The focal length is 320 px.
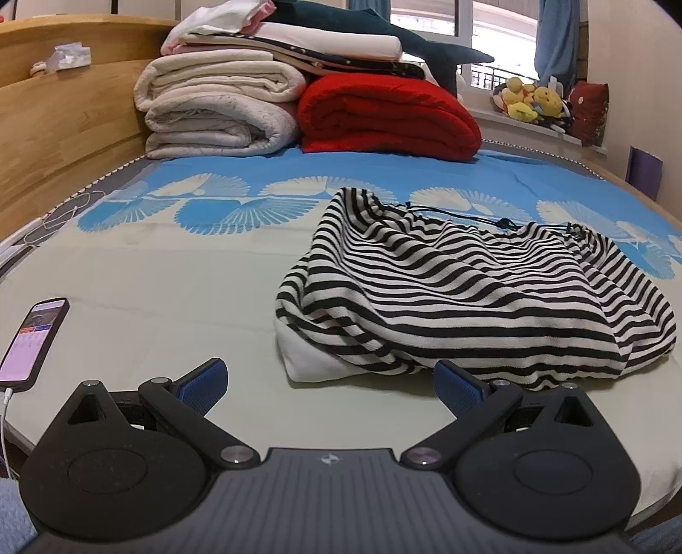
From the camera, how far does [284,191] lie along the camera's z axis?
2.056 ft

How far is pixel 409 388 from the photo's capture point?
25.1 cm

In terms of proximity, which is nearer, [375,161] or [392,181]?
[392,181]

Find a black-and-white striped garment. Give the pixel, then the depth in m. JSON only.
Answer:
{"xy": [469, 294], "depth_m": 0.255}

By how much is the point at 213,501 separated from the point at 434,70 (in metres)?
1.258

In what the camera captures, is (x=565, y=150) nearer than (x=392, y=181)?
No

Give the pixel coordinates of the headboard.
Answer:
(64, 128)

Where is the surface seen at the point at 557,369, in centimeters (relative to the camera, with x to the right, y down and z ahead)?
(18.7, 7.1, 20.9)

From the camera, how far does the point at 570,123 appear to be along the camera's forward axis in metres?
1.196

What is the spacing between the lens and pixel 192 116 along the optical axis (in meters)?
0.863

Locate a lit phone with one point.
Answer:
[32, 339]

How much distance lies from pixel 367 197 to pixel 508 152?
3.542 feet

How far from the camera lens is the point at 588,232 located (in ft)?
1.278

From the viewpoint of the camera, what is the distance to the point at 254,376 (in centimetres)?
26.1

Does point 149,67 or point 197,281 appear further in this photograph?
point 149,67

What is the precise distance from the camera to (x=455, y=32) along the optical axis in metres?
1.614

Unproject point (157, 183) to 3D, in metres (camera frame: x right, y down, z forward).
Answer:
(-0.460, -0.268, 0.715)

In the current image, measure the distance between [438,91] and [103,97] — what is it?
43.02 inches

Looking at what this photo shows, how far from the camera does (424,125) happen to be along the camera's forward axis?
840mm

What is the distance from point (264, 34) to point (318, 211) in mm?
790

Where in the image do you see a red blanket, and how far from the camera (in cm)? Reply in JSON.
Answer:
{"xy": [388, 117], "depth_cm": 83.6}
